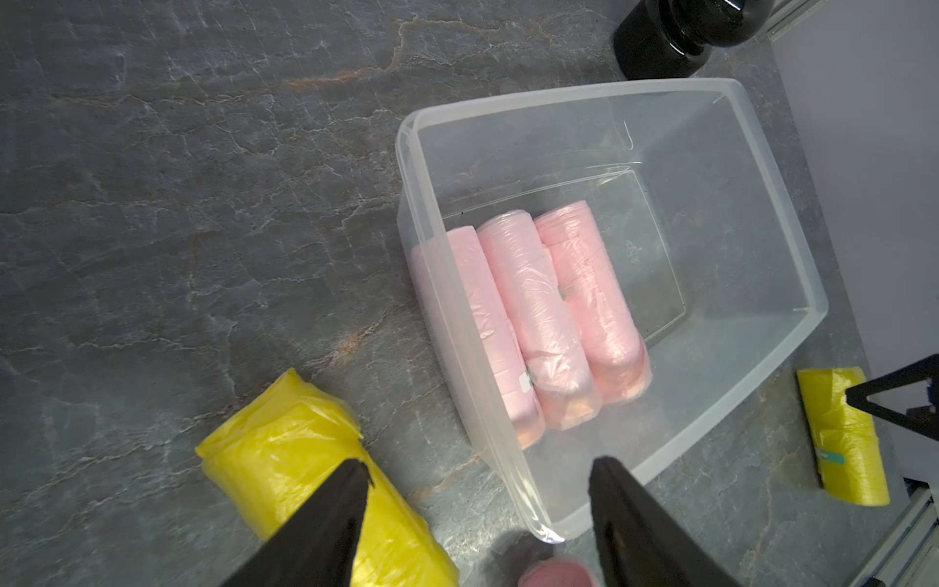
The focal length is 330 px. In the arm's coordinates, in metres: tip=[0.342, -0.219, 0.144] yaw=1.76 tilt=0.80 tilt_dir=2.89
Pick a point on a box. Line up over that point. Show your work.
Box: at (558, 96)
Where the gripper would land: (391, 420)
Error right in the picture ≈ 0.066 m
Error up in the picture ≈ 0.169 m
Picture right, in the arm's axes = (cos(yaw), sin(yaw)) = (cos(1.76), sin(1.76)) = (-0.188, 0.982)
Picture up, in the arm's axes = (-sin(yaw), cos(yaw)) = (-0.982, -0.188)
Move = error right × picture right + error up × picture up = 0.066 × (-0.188, 0.982) + 0.169 × (-0.982, -0.188) = (-0.178, 0.033) m
New position = tip + move = (0.342, -0.219) + (-0.178, 0.033) = (0.164, -0.186) m
Distance to move = √((-0.178)² + 0.033²) = 0.181 m
Already lined up (within 0.02 m)? 0.181 ≥ 0.02, so no
